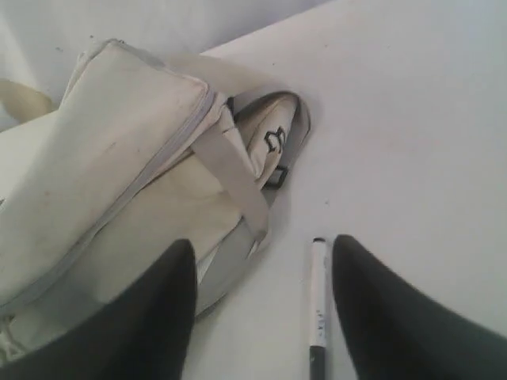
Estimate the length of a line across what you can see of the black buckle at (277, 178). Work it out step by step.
Actual size: about 3.1 cm
Edges: (271, 188), (285, 167)
Size in pixels = sqrt((285 - 271)^2 + (188 - 167)^2) = 25 px
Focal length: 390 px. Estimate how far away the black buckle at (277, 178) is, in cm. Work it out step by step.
Depth = focal length * actual size / size in pixels = 390 * 3.1 / 25 = 48.4 cm
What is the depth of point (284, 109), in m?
0.475
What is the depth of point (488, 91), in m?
0.441
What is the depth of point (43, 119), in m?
0.650
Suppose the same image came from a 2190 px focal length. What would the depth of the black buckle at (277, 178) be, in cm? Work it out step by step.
Depth = focal length * actual size / size in pixels = 2190 * 3.1 / 25 = 271.6 cm
